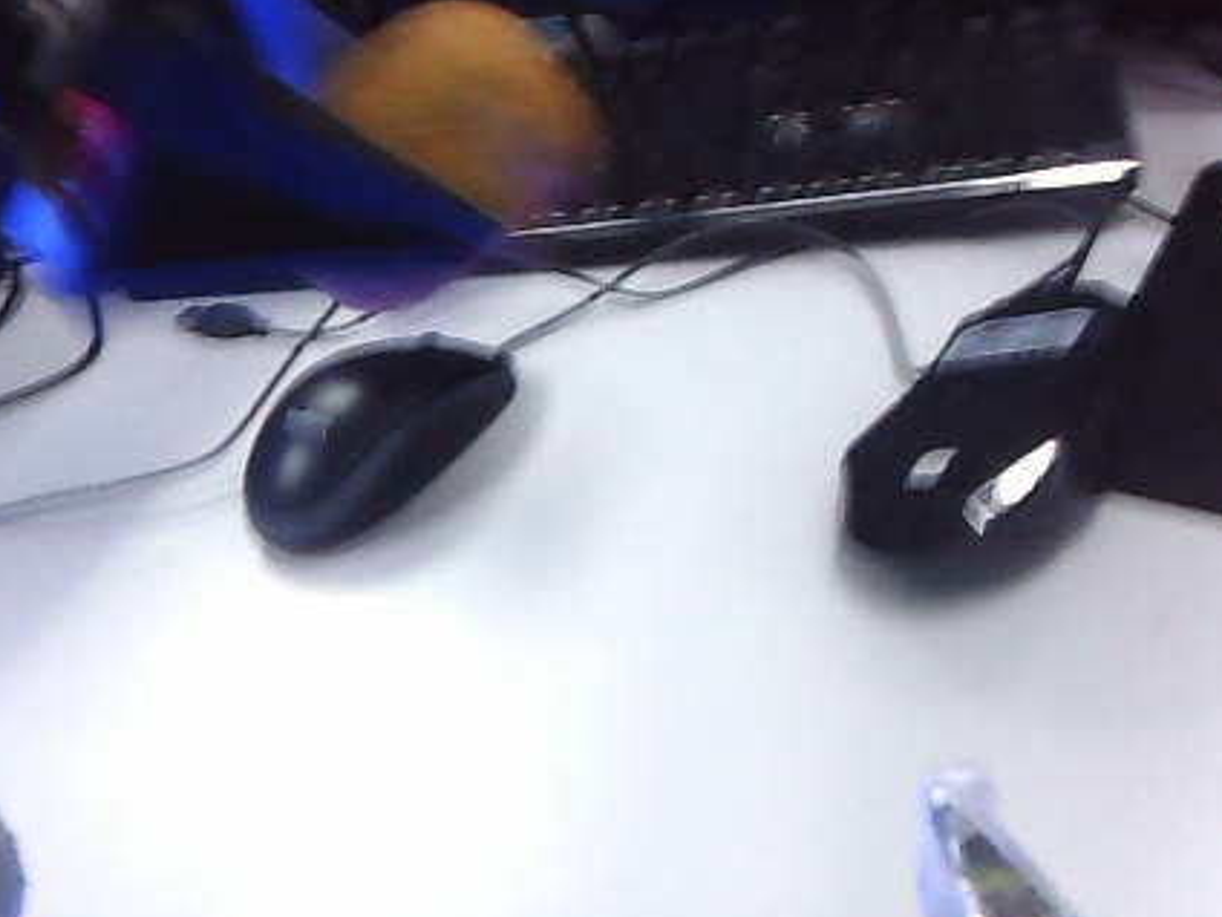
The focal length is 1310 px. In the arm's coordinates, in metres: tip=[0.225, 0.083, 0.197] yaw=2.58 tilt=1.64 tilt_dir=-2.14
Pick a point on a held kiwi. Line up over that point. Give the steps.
Held kiwi: at (471, 99)
Spot straight below the gripper: below the image
Offset right in the image ≈ -0.022 m
Offset up in the image ≈ 0.198 m
Image right, in the arm's axes = (cos(yaw), sin(yaw)) = (cos(2.58), sin(2.58)) = (-0.846, 0.533)
Image up, in the arm's axes = (-sin(yaw), cos(yaw)) = (-0.533, -0.846)
Move = offset right · image right + offset up · image up = -0.022 · (-0.846, 0.533) + 0.198 · (-0.533, -0.846) = (-0.087, -0.179) m
Target = tip + move = (0.225, 0.083) + (-0.087, -0.179) = (0.138, -0.096) m
Distance to move = √((-0.087)² + (-0.179)²) = 0.199 m
Lined up already (within 0.02 m)? 0.199 ≥ 0.02, so no
